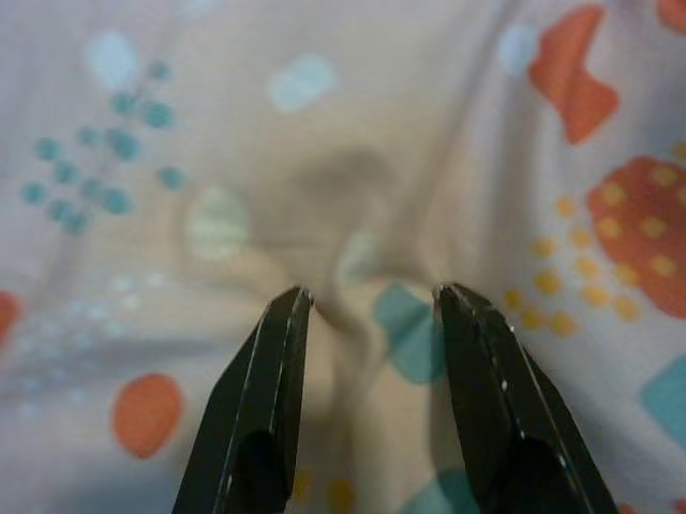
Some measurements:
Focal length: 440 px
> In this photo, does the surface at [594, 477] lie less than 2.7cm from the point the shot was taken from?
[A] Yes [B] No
B
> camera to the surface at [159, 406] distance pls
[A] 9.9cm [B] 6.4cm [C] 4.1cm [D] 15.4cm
A
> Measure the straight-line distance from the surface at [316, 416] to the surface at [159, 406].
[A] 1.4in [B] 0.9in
A
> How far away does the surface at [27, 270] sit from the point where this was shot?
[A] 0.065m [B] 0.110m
B
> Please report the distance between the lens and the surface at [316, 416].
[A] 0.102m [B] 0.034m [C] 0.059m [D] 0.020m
A
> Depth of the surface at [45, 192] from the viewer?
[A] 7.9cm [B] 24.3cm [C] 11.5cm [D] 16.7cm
C
